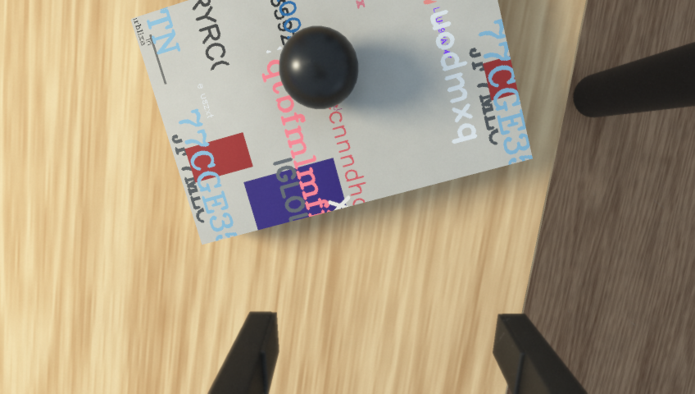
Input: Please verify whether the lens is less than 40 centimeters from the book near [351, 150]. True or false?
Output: true
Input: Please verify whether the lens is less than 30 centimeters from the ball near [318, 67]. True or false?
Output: true
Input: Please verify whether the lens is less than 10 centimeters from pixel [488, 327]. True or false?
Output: false
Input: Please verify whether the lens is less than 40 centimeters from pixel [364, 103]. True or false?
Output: true
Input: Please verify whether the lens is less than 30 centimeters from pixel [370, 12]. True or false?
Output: true
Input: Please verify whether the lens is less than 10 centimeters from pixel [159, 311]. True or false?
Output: false
